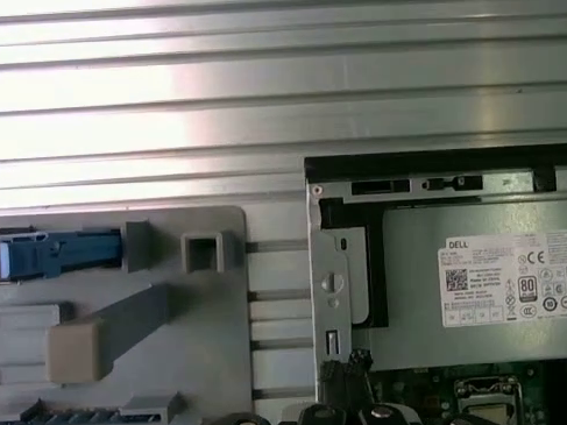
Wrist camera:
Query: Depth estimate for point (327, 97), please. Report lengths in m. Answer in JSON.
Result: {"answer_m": 0.376}
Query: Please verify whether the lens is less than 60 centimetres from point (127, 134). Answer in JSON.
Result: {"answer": true}
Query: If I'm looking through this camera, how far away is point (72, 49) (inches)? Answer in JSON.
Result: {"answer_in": 15.3}
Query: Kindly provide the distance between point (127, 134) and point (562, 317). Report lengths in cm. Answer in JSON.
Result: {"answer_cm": 33.4}
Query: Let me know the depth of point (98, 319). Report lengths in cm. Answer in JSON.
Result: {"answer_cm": 24.9}
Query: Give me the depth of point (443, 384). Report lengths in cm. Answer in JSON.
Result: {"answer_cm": 35.0}
